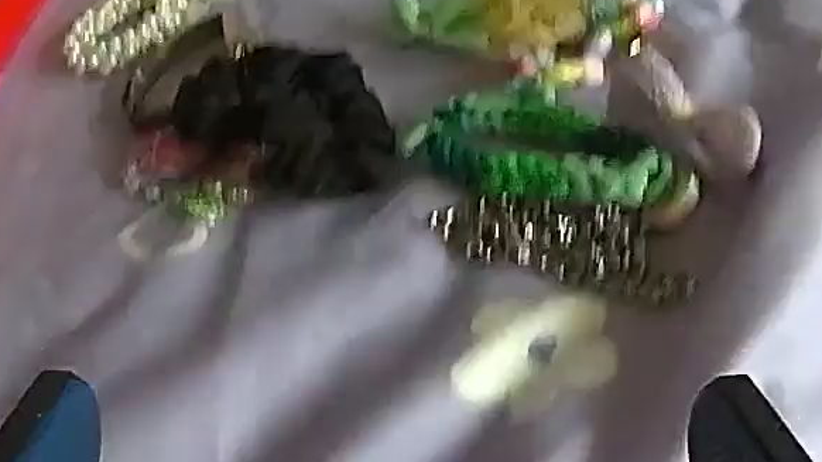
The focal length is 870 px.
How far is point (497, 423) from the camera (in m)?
0.200
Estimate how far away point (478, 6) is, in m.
0.319
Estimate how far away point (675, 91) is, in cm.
25.4
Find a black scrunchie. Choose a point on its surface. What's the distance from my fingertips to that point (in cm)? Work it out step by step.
Where the fingertips would meet: at (393, 387), depth ≈ 12.9 cm
Black scrunchie: at (310, 123), depth ≈ 27.6 cm
Ahead = object depth - fingertip depth = 27.6 - 12.9 = 14.7 cm
Right of the fingertips ≈ -2.5 cm
Down from the fingertips ≈ -4.4 cm
Straight-line distance = √(ahead² + right² + down²) = √(14.7² + (-2.5)² + (-4.4)²) = 15.5 cm
